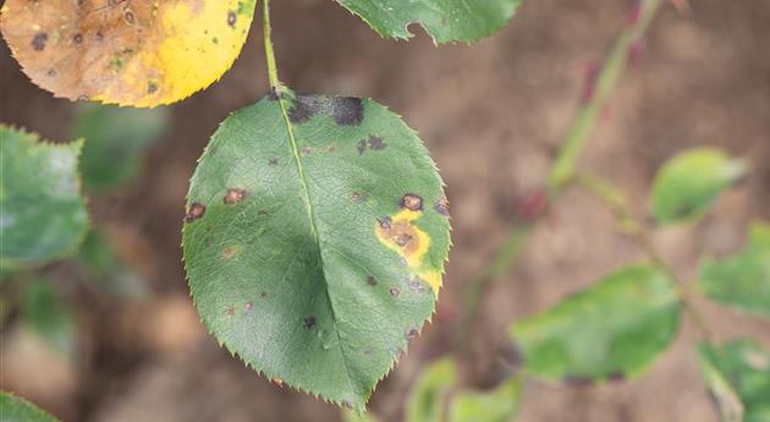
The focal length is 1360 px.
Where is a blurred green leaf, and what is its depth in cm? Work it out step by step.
Pixel: (603, 328)
Edges: (523, 359), (677, 299)
Size in pixels = √((677 − 523)² + (359 − 299)²) = 165 px
True size ≈ 3.2 cm
Distance from the camera = focal length × true size ÷ size in pixels = 1360 × 3.2 ÷ 165 = 26.4 cm
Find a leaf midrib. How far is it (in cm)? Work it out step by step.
Pixel: (312, 226)
Edges: (280, 87), (353, 393)
Size in pixels = √((353 − 280)² + (393 − 87)²) = 315 px
True size ≈ 4.6 cm
Distance from the camera = focal length × true size ÷ size in pixels = 1360 × 4.6 ÷ 315 = 19.9 cm
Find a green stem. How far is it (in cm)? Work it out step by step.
Pixel: (643, 241)
Edges: (583, 174), (718, 341)
Size in pixels = √((718 − 583)² + (341 − 174)²) = 215 px
True size ≈ 4.5 cm
Distance from the camera = focal length × true size ÷ size in pixels = 1360 × 4.5 ÷ 215 = 28.5 cm
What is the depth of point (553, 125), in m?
0.370
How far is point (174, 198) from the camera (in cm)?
37.8
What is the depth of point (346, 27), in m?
0.377
